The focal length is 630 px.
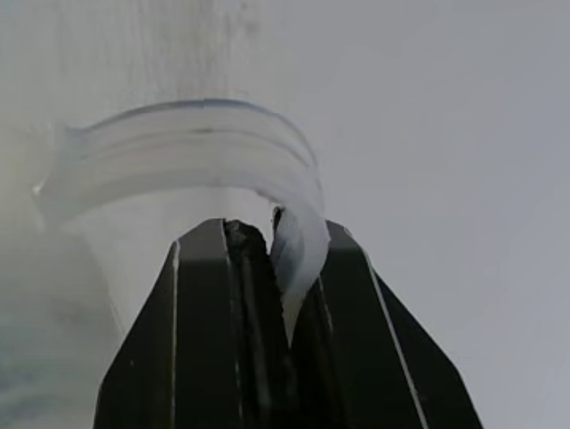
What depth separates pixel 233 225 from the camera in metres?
0.082

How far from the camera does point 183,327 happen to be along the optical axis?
66mm

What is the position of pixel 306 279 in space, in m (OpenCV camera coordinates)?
(0.002, 0.008, 0.075)

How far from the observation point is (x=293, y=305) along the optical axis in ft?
0.248

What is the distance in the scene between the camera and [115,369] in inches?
2.53

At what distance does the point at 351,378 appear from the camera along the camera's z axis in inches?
2.57

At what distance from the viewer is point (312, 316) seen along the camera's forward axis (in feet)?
0.234

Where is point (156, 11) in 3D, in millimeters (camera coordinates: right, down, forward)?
(-104, -164, 492)

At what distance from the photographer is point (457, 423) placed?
0.216ft

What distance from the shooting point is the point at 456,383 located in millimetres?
69

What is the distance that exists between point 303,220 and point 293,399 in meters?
0.022

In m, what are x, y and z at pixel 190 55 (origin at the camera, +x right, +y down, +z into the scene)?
(-0.079, -0.133, 0.510)

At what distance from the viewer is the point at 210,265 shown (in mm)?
73
